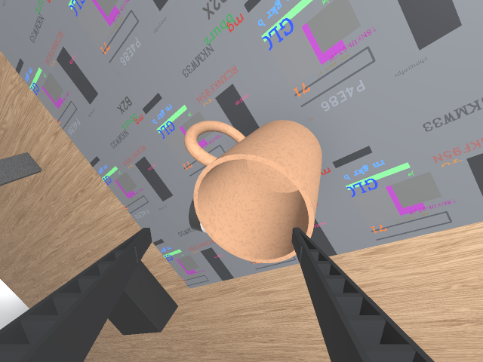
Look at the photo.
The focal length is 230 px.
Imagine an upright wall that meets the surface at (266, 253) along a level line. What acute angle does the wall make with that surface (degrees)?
0
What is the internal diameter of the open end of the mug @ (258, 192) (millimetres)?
78
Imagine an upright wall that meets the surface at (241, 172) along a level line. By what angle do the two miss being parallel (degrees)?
1
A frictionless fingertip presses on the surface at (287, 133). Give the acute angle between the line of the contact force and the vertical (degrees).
89
